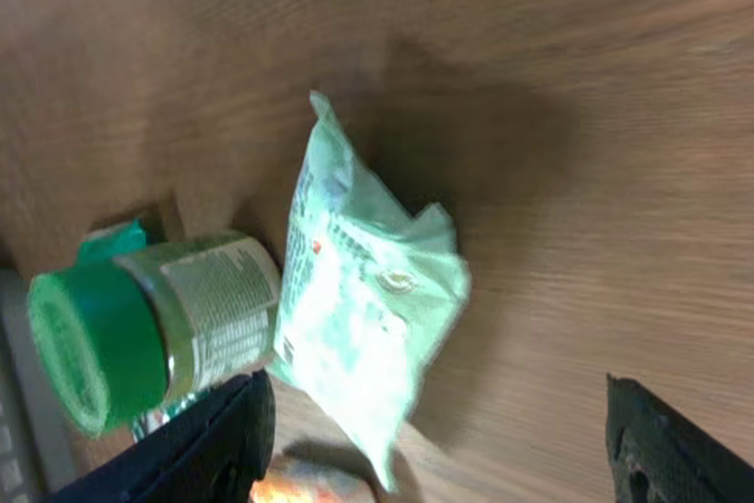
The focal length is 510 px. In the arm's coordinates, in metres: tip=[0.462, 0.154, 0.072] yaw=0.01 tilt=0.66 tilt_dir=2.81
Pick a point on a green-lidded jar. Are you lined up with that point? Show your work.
Green-lidded jar: at (154, 319)
Where the gripper would land if lowered straight down: (571, 294)
Offset right in the picture ≈ -0.137 m
Offset up in the picture ≈ -0.023 m
Picture right, in the arm's axes = (cos(yaw), sin(yaw)) = (cos(0.01), sin(0.01)) = (1.000, 0.010)
Picture up, in the arm's axes = (-sin(yaw), cos(yaw)) = (-0.010, 1.000)
Move = offset right × picture right + offset up × picture up = -0.137 × (1.000, 0.010) + (-0.023) × (-0.010, 1.000) = (-0.137, -0.024) m
Target = tip + move = (0.462, 0.154) + (-0.137, -0.024) = (0.325, 0.130) m
Length of the move = √((-0.137)² + (-0.024)²) = 0.139 m
Lined up (within 0.02 m)? 0.139 ≥ 0.02, so no
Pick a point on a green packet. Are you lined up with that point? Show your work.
Green packet: at (374, 270)
Where the gripper would land if lowered straight down: (571, 294)
Offset right in the picture ≈ -0.048 m
Offset up in the picture ≈ 0.008 m
Picture right, in the arm's axes = (cos(yaw), sin(yaw)) = (cos(0.01), sin(0.01)) = (1.000, 0.010)
Picture up, in the arm's axes = (-sin(yaw), cos(yaw)) = (-0.010, 1.000)
Move = offset right × picture right + offset up × picture up = -0.048 × (1.000, 0.010) + 0.008 × (-0.010, 1.000) = (-0.048, 0.008) m
Target = tip + move = (0.462, 0.154) + (-0.048, 0.008) = (0.414, 0.162) m
Length of the move = √((-0.048)² + 0.008²) = 0.049 m
Lined up (within 0.02 m)? 0.049 ≥ 0.02, so no
